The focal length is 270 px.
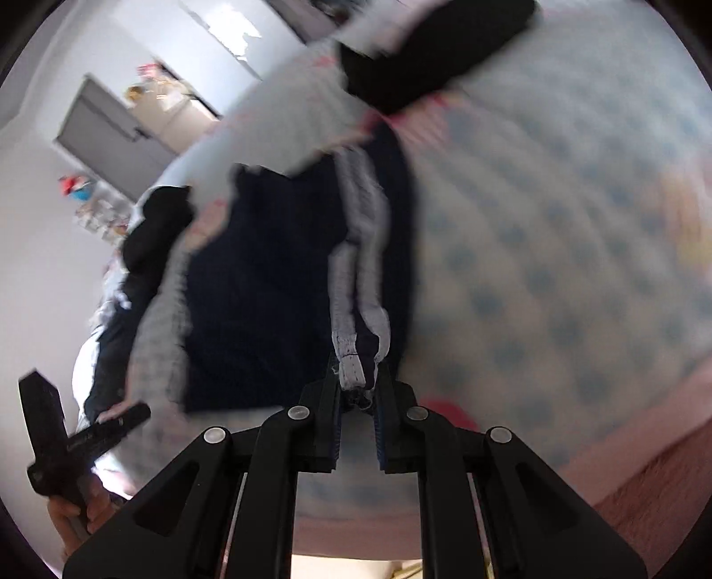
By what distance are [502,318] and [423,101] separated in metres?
0.271

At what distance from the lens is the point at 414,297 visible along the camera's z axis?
0.150 meters

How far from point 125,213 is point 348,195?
316.4 cm

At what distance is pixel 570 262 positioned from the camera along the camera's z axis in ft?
0.346

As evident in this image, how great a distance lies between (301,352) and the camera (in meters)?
0.169

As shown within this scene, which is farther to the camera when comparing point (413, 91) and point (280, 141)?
point (280, 141)

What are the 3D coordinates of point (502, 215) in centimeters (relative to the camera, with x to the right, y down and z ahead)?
(8.4, -4.2, 13.5)

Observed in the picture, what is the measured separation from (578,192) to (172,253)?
2.038 ft

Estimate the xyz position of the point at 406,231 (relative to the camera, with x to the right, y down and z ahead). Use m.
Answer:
(0.033, -0.038, 0.170)

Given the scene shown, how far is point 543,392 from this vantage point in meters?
0.095

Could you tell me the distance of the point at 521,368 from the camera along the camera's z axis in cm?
10.5

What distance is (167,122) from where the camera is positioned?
4.814 feet

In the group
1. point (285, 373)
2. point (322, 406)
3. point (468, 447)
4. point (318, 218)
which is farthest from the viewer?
point (318, 218)

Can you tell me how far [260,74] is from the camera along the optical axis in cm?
138.3

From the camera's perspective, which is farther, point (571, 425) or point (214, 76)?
point (214, 76)

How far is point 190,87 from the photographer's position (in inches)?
50.90

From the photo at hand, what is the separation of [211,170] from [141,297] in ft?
1.262
